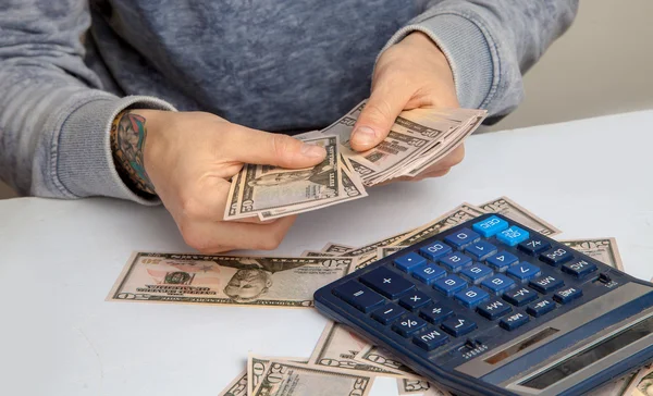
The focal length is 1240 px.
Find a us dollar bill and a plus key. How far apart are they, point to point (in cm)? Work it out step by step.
Us dollar bill: at (226, 279), depth ≈ 76.3 cm
Plus key: at (386, 283), depth ≈ 69.4 cm
Offset in the image plane ≈ 9.5 cm
Depth offset = 76.3 - 69.4 = 6.9 cm
Straight-line distance = √(offset in the image plane² + depth offset²) = √(9.5² + 6.9²) = 11.7 cm
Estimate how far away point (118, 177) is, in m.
0.855
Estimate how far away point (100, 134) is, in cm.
86.2
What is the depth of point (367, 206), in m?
0.840
